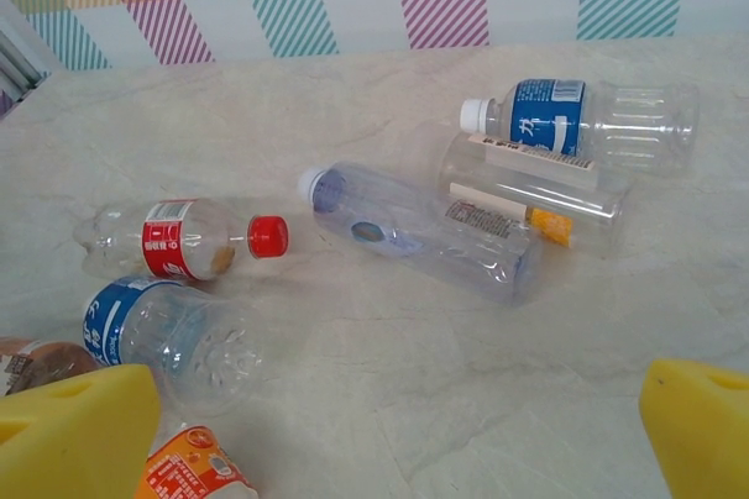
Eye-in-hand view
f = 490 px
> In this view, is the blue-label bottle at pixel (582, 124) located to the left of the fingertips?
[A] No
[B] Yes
A
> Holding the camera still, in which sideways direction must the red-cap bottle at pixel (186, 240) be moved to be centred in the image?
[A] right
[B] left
A
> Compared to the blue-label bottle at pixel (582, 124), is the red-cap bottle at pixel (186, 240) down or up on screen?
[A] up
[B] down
B
